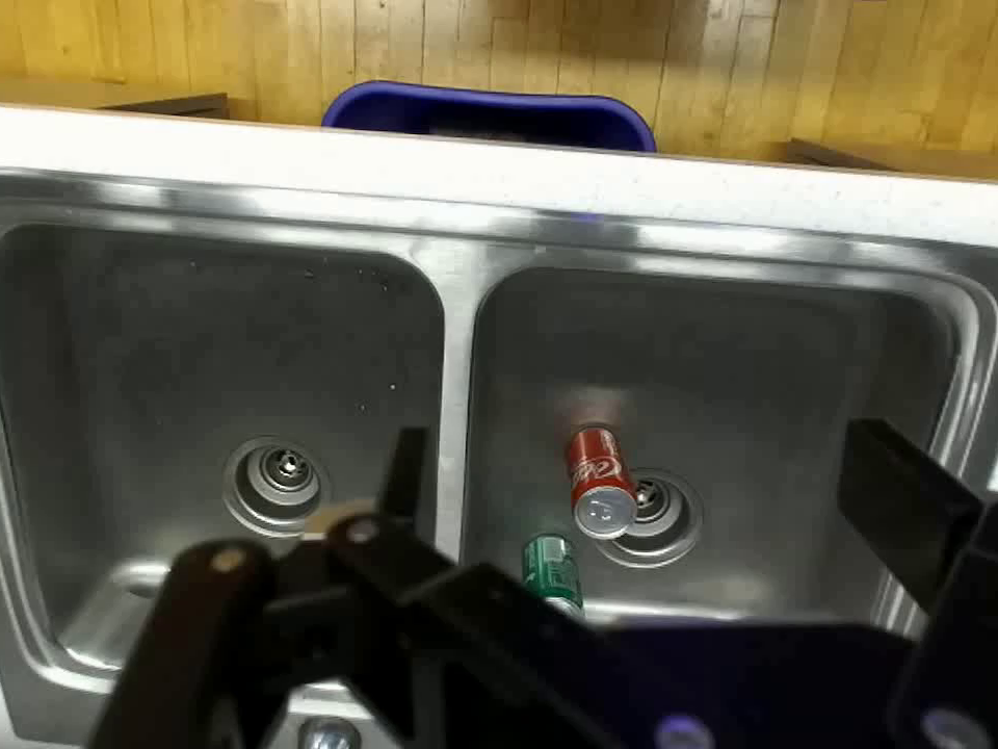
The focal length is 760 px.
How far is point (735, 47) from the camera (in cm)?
126.6
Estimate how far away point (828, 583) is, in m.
0.725
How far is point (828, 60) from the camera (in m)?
1.264
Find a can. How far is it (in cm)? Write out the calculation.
Pixel: (600, 480)
Edges: (570, 487), (630, 477)
Apparent size = sqrt((630 - 570)^2 + (487 - 477)^2) = 61 px
True size ≈ 5.1 cm
Depth = focal length * true size / apparent size = 760 * 5.1 / 61 = 63.5 cm
